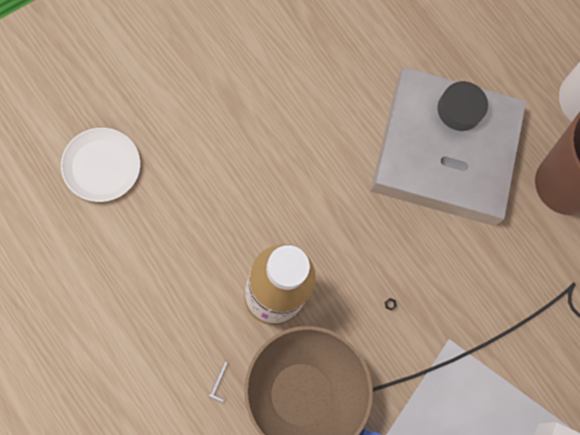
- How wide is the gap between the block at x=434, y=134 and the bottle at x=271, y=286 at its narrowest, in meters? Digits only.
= 0.107
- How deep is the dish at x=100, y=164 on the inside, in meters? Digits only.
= 0.008
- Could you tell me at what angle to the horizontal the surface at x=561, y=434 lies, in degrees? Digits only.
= 0
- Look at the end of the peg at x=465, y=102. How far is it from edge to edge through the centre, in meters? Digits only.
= 0.042
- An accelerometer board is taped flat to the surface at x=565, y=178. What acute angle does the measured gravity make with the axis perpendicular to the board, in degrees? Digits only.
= 83
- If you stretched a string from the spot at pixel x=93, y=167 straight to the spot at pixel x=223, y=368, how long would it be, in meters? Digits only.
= 0.213
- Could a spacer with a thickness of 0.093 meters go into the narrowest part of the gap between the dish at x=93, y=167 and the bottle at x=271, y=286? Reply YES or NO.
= YES
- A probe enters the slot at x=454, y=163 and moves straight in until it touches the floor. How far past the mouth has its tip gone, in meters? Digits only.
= 0.012
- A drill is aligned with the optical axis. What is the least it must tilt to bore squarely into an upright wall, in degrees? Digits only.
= 74
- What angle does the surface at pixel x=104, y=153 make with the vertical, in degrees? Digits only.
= 90
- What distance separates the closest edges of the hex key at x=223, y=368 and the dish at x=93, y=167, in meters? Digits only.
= 0.170
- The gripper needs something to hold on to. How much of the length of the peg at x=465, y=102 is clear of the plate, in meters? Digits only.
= 0.017
